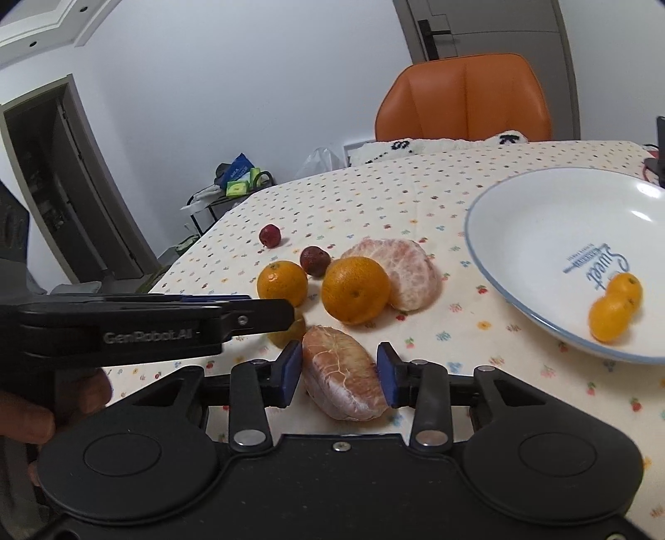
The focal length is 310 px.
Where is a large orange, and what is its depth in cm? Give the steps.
Location: (356, 285)
Opposite edges: (321, 290), (390, 290)
Size in pixels = 390 − 321 = 69 px
Real size ≈ 4.3 cm
Distance = focal length × real size / size in pixels = 310 × 4.3 / 69 = 19.3 cm
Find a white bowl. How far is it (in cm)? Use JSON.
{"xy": [548, 235], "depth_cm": 19.9}
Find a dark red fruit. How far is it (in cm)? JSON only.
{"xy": [271, 237], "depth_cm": 32.8}
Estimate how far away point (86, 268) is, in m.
2.592
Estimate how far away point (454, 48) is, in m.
1.177
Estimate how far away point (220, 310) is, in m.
0.129
